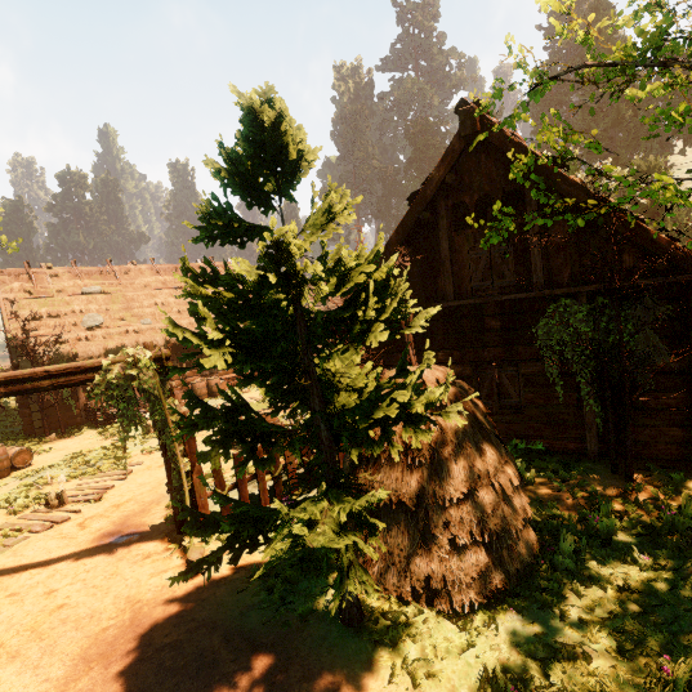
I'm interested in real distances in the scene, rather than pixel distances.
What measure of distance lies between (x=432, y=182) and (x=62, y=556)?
10972 millimetres

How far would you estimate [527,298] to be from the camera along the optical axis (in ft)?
29.6

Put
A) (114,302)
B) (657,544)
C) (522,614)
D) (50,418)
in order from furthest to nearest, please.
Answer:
(114,302) > (50,418) > (657,544) > (522,614)

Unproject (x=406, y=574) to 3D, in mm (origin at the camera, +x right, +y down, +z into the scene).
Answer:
(850, 3113, 5639)

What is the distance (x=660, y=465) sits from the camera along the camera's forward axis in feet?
26.2

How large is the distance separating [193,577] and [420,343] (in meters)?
6.88

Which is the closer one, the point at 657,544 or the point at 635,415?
the point at 657,544

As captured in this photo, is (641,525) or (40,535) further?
(40,535)

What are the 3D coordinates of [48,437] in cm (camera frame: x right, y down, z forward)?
(-1214, 373, 1772)

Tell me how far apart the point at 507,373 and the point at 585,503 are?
333 cm

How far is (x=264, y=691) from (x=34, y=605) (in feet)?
15.4

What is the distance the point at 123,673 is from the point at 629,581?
675 centimetres

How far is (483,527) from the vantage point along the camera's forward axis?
5.66 m

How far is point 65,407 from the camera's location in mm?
19853

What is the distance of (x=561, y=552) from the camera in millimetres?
6122

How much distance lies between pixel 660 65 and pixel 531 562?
7419 millimetres

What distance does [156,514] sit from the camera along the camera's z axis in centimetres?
953

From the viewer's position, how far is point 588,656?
461cm

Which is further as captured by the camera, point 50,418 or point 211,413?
point 50,418

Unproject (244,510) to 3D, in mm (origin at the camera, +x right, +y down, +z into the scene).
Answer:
(-1254, 2062, 5280)

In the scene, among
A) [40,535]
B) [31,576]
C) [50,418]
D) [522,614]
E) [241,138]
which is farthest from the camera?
[50,418]

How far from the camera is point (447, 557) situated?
18.1ft

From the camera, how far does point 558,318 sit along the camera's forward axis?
8.71 m
